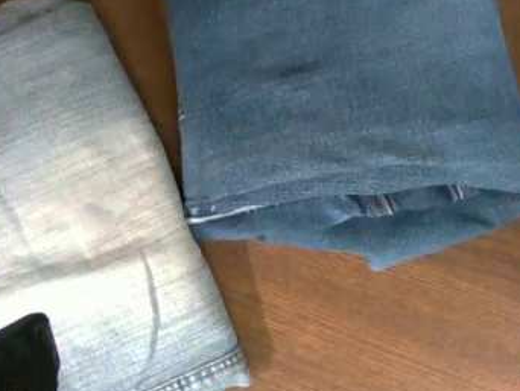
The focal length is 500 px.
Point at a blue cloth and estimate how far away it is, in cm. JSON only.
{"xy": [364, 149], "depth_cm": 24.6}
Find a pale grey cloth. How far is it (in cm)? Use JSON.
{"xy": [26, 213], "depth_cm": 26.4}
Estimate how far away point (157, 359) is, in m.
0.265
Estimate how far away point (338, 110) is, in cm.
25.3
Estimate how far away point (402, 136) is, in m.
0.250
